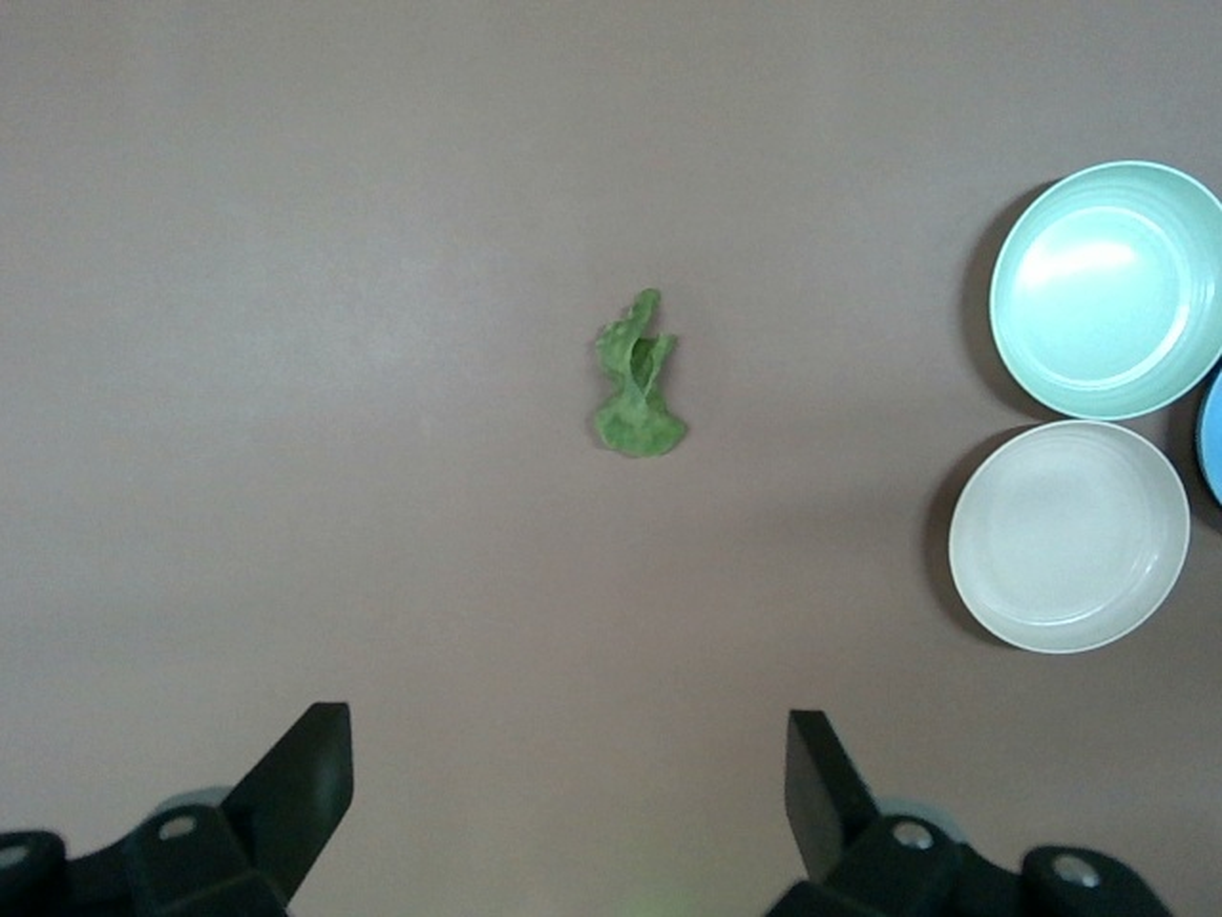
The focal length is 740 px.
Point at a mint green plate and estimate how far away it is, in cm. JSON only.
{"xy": [1104, 306], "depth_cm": 59.5}
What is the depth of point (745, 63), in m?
0.57
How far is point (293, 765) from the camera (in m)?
0.13
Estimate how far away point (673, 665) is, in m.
0.65
